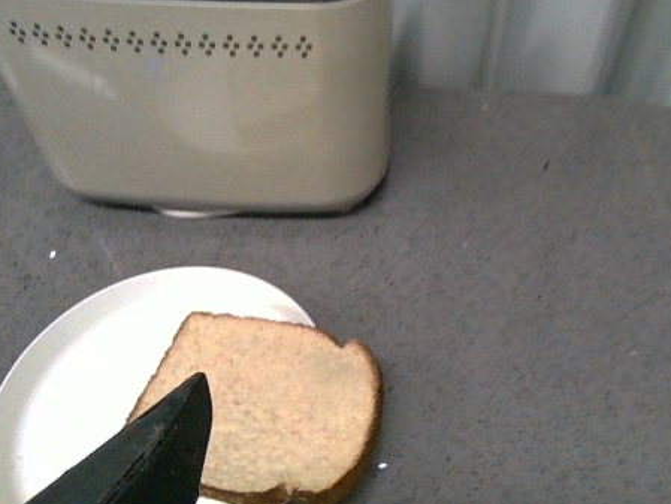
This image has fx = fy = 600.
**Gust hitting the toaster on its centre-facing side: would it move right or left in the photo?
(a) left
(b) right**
(a) left

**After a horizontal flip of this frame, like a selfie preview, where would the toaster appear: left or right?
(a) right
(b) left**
(a) right

